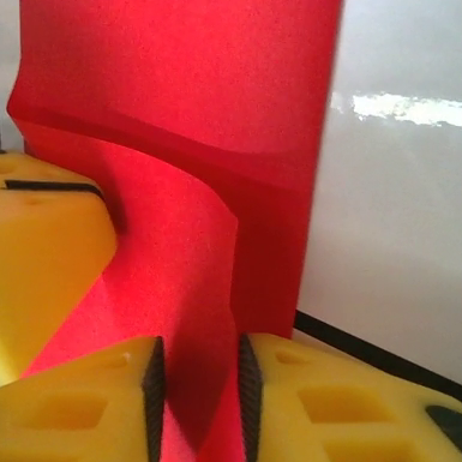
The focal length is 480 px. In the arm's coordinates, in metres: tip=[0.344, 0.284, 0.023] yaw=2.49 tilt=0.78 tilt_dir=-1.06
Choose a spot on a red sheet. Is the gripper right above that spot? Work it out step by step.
Red sheet: at (180, 11)
Going straight down, the gripper lands at: (211, 352)
Offset right in the image ≈ -0.010 m
Offset up in the image ≈ 0.067 m
Image right, in the arm's axes = (cos(yaw), sin(yaw)) = (cos(2.49), sin(2.49)) = (-0.795, 0.606)
Image up, in the arm's axes = (-sin(yaw), cos(yaw)) = (-0.606, -0.795)
Move = offset right · image right + offset up · image up = -0.010 · (-0.795, 0.606) + 0.067 · (-0.606, -0.795) = (-0.033, -0.059) m
New position = tip + move = (0.344, 0.284) + (-0.033, -0.059) = (0.311, 0.225) m
Distance to move = √((-0.033)² + (-0.059)²) = 0.068 m
Lined up (within 0.02 m)? 0.068 ≥ 0.02, so no
